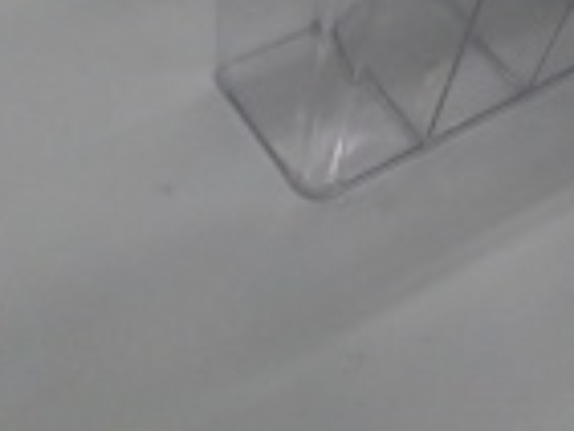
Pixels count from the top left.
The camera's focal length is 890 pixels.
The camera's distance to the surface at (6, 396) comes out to 22.3 centimetres.
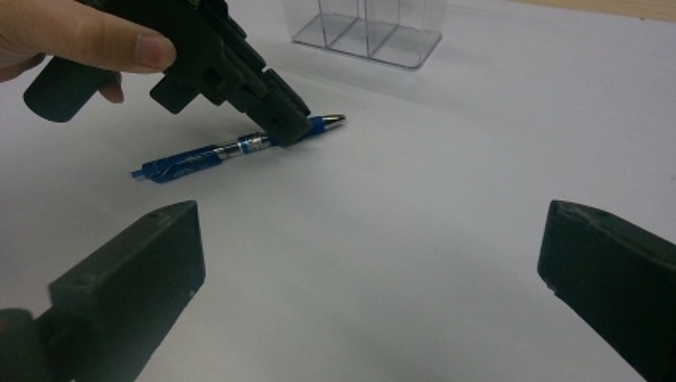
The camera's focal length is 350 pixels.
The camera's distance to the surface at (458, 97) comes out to 25.0 centimetres.
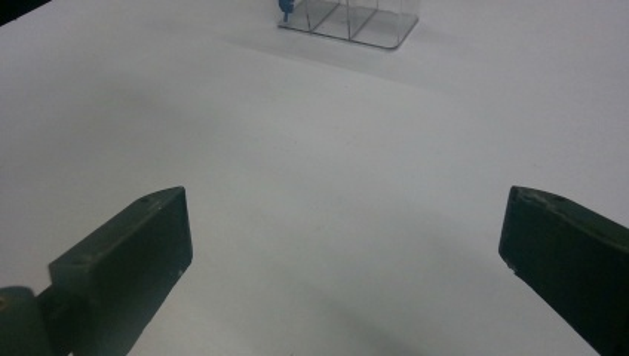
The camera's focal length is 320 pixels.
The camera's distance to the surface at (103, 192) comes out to 22.4 centimetres.
